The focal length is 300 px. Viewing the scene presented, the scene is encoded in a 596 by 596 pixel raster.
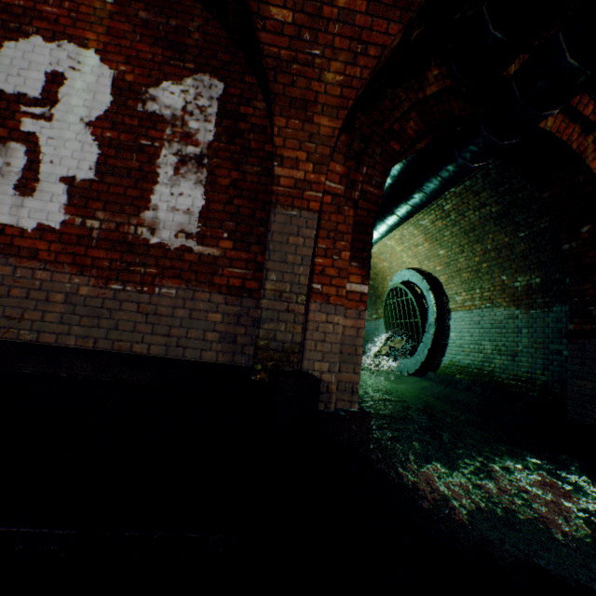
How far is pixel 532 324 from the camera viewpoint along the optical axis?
5.51 metres

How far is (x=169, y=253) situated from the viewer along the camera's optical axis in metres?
2.89

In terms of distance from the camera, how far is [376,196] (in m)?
3.28

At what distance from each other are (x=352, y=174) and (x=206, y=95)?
1.74 meters

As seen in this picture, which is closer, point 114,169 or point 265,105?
point 114,169

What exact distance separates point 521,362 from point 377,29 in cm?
586

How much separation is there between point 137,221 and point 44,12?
2.34 meters

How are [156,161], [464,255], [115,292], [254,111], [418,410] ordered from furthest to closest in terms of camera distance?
1. [464,255]
2. [418,410]
3. [254,111]
4. [156,161]
5. [115,292]

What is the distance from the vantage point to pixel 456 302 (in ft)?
25.2

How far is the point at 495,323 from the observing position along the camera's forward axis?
20.8 feet

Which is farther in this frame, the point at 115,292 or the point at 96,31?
the point at 96,31

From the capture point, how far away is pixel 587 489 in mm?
3039

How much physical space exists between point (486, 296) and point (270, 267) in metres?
5.93

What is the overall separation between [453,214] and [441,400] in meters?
4.24

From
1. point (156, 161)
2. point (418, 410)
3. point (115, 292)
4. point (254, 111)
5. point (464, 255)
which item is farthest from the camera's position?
point (464, 255)

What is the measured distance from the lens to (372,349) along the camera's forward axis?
12.9m

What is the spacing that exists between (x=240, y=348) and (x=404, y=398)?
5.39 m

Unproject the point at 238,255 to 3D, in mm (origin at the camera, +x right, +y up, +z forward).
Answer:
(-591, 423, 2977)

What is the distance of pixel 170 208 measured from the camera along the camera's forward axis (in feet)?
9.64

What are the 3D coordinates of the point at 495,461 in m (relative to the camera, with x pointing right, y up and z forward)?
(2.48, -2.05, 3.73)

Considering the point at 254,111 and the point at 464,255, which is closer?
the point at 254,111

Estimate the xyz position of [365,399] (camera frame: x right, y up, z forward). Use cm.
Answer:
(154, -233, 680)

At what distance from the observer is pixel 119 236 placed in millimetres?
2844
